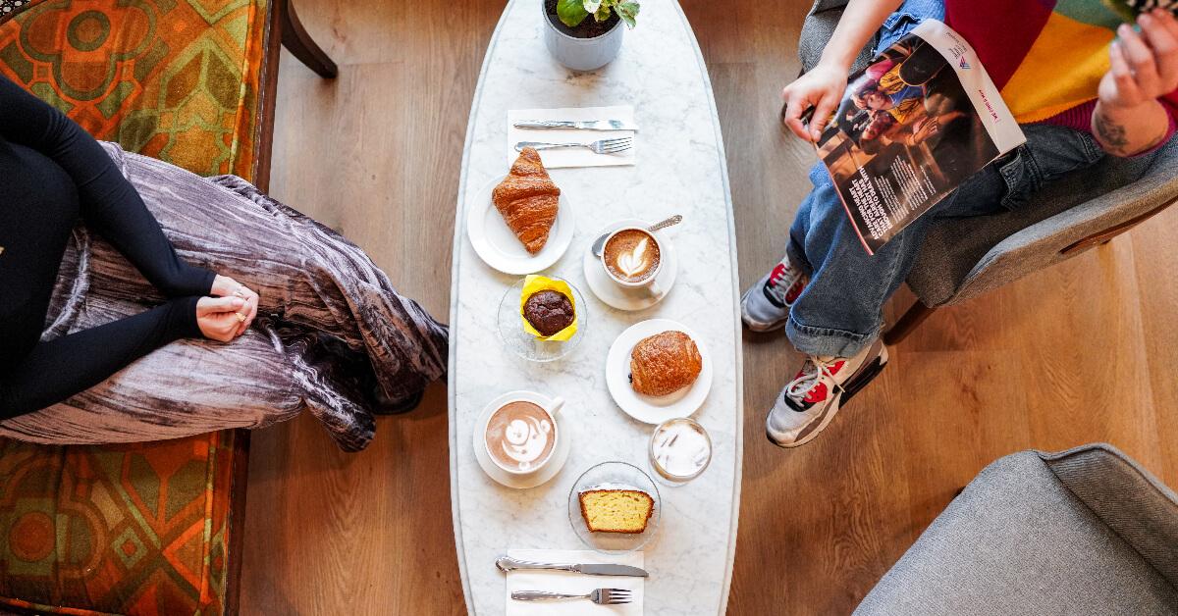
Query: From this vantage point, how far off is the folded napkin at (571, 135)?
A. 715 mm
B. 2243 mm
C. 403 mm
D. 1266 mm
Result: D
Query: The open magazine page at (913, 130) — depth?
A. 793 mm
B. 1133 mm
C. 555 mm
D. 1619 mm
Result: B
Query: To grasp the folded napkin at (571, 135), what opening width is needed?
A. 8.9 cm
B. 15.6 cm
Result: A
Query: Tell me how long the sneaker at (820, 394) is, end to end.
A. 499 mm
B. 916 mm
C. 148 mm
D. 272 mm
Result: D
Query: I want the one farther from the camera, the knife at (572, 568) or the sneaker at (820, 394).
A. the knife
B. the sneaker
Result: B
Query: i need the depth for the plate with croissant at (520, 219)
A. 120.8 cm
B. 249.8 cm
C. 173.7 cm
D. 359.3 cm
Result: A
